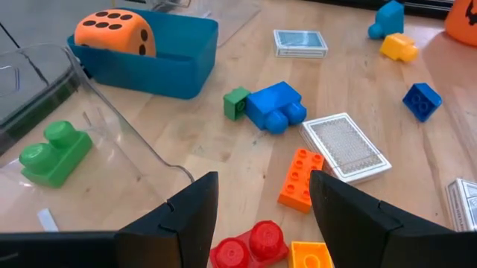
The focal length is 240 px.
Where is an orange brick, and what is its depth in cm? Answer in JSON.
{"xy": [299, 177], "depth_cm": 24.8}
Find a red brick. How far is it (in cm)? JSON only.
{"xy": [250, 244], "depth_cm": 19.7}
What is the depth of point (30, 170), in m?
0.234
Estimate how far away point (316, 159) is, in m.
0.260
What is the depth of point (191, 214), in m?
0.068
